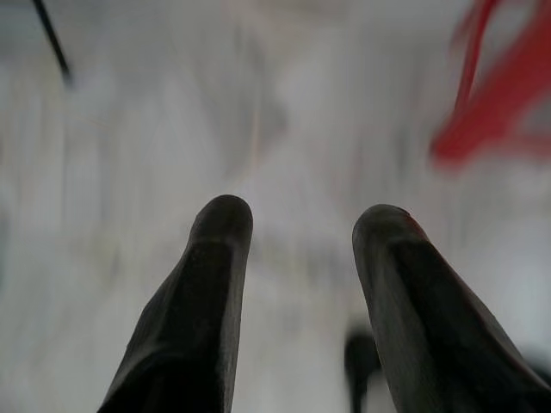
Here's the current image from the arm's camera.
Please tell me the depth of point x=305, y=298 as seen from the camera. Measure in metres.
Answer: 0.661 meters
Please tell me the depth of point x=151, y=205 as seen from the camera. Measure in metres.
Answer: 0.783 meters
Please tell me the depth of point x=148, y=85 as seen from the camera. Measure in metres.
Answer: 0.864 meters
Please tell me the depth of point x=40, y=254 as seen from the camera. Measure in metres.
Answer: 0.802 meters
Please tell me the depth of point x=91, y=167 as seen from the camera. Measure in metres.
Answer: 0.831 meters
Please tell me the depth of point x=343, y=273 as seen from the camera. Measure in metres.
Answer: 0.663 meters
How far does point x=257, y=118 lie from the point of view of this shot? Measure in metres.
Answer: 0.804 meters
